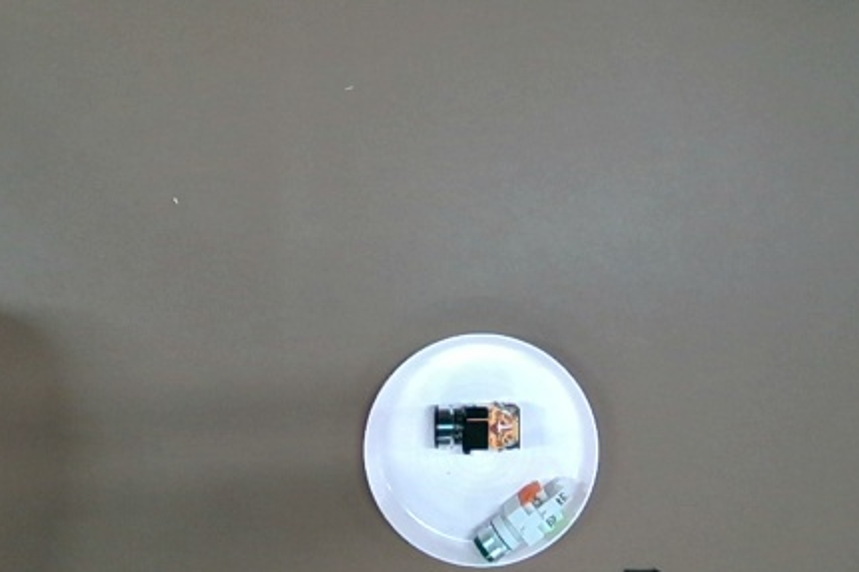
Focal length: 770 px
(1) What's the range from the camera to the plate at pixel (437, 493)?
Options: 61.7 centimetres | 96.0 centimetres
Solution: 61.7 centimetres
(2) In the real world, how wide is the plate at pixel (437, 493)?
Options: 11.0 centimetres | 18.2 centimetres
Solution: 18.2 centimetres
